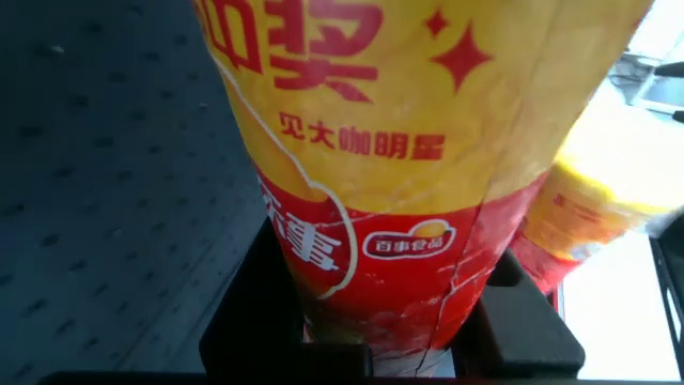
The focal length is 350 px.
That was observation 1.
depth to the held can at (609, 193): 163 mm
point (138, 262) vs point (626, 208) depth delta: 62 mm
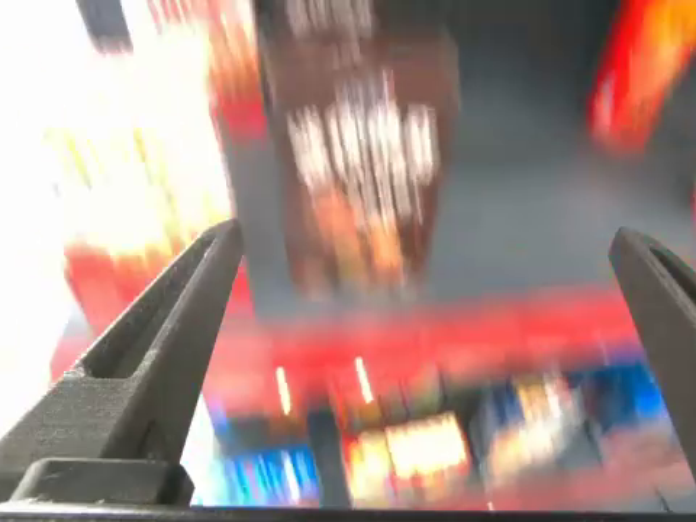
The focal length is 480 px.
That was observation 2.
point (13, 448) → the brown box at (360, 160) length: 208 mm
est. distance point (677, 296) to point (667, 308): 4 mm
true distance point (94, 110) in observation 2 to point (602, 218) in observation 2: 366 mm
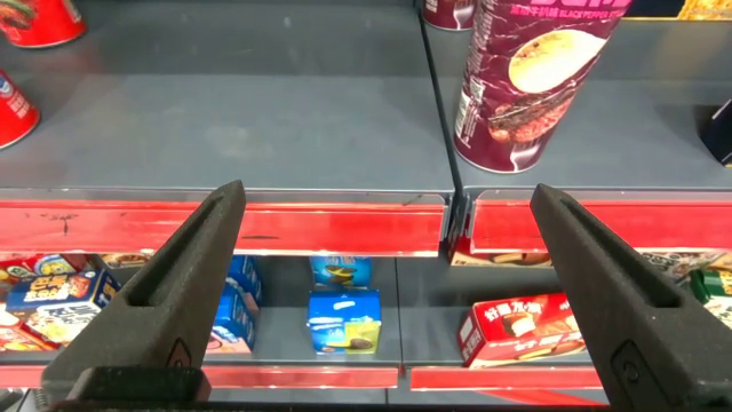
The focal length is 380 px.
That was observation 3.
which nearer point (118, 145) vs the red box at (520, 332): point (118, 145)
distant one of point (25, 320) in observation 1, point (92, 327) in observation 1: point (92, 327) in observation 1
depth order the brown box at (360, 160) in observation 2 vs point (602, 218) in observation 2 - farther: point (602, 218) in observation 2
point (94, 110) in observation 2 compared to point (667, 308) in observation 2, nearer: point (667, 308) in observation 2
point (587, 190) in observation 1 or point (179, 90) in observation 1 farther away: point (179, 90) in observation 1
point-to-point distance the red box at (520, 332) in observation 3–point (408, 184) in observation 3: 358 mm
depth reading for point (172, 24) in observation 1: 201 mm
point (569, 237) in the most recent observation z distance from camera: 103 mm
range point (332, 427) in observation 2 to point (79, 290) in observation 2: 443 mm
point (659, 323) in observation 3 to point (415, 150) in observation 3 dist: 210 mm
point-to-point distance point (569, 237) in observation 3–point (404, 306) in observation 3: 548 mm
